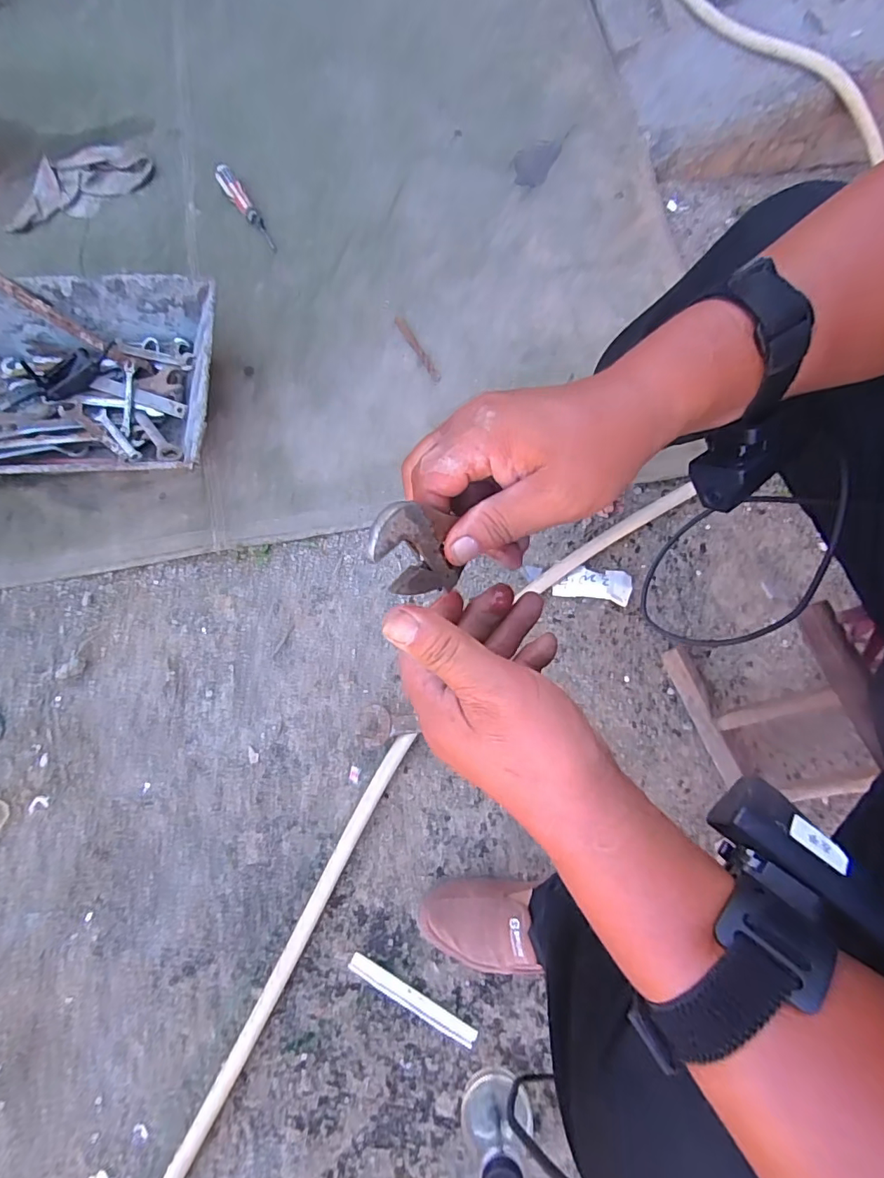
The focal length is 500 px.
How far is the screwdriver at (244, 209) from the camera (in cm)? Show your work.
Edge pixels: (219, 163), (274, 252)
Real size across the line of sight ≈ 18.1 cm
Apparent size = √((274 - 219)² + (252 - 163)²) = 105 px
Distance = focal length · real size / apparent size = 500 · 18.1 / 105 = 86.2 cm
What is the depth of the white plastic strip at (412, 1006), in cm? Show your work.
Edge pixels: (350, 959), (476, 1043)
Real size across the line of sight ≈ 19.2 cm
Apparent size = √((476 - 350)² + (1043 - 959)²) = 151 px
Distance = focal length · real size / apparent size = 500 · 19.2 / 151 = 63.6 cm
